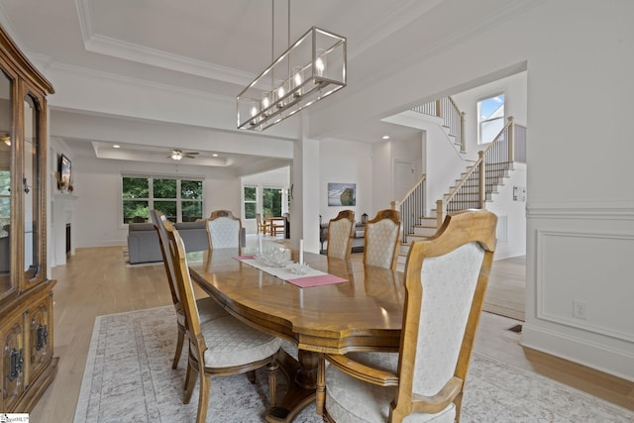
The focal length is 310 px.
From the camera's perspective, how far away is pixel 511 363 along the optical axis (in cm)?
220

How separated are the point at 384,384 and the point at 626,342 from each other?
2.07m

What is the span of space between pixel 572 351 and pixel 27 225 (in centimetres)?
366

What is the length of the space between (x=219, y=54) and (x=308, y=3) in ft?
4.46

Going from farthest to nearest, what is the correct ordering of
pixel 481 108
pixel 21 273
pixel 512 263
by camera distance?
pixel 481 108 → pixel 512 263 → pixel 21 273

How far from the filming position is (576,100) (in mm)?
2252

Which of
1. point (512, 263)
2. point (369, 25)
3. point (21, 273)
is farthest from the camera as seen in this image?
point (512, 263)

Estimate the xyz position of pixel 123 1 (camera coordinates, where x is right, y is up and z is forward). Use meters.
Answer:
(-1.60, 1.73, 2.59)

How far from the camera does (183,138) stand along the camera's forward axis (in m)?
6.18

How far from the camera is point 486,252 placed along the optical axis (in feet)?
3.41

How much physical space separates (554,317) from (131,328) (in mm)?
3509

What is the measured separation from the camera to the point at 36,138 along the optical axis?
6.49 feet

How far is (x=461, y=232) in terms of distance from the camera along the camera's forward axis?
899mm

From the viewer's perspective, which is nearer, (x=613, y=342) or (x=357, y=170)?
(x=613, y=342)

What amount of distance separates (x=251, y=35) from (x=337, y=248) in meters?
2.28

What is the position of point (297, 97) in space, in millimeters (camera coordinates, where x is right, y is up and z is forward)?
(-134, 793, 2186)

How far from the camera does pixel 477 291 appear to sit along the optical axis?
3.56ft

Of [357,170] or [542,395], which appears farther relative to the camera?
[357,170]

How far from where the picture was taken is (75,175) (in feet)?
28.9

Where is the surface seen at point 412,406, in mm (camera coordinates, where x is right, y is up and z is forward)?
(291, -594, 956)

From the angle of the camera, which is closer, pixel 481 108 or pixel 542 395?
pixel 542 395

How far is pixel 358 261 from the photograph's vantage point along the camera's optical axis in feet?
20.6

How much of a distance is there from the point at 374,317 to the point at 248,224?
1103 cm
